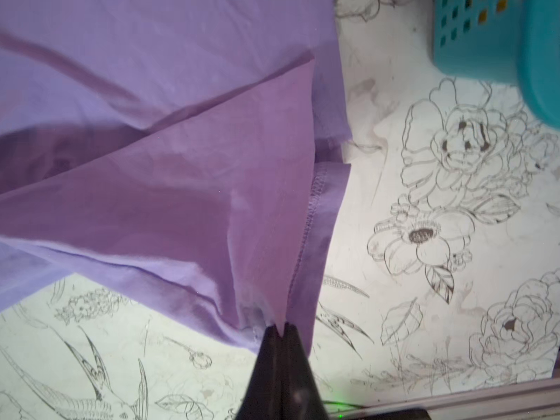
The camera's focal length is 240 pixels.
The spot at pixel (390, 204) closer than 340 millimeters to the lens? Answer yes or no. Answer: yes
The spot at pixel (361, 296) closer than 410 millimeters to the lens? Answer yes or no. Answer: yes
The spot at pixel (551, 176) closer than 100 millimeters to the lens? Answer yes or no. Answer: no
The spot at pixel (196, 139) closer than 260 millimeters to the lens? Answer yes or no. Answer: yes
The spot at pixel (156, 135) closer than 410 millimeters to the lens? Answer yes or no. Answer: yes
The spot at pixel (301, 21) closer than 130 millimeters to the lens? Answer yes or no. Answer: no
